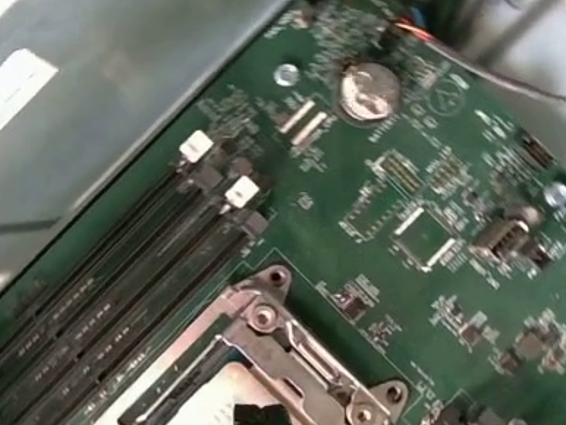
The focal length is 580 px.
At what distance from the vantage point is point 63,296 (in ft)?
0.623

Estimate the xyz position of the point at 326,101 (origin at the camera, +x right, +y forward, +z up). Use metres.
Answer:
(0.015, 0.202, 0.038)

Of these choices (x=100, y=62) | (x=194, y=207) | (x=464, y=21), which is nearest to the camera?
(x=100, y=62)

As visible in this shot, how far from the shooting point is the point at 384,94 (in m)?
0.197

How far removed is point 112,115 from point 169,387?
92 millimetres

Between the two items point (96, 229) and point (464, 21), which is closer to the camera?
point (96, 229)

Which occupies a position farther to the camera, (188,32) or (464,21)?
(464,21)

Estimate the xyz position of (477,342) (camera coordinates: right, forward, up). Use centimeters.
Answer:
(6.6, 20.7, -4.4)

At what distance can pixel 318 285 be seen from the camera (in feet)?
0.662

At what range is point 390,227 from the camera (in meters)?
0.204

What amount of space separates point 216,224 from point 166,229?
17 millimetres

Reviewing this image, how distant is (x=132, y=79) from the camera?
0.136 metres

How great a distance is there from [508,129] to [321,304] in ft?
0.289

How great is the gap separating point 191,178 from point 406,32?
90 millimetres

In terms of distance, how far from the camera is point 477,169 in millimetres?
207

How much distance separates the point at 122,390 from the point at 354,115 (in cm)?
12.2

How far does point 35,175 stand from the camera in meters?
0.132

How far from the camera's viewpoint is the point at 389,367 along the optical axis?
0.670 ft

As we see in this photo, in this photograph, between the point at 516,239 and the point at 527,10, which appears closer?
the point at 516,239

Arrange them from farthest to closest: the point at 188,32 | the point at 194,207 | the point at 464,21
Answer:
the point at 464,21
the point at 194,207
the point at 188,32

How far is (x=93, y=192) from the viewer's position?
19.1 cm

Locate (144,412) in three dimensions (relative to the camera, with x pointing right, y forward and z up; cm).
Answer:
(-4.7, 19.5, -6.8)

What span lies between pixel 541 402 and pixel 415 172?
0.294 feet
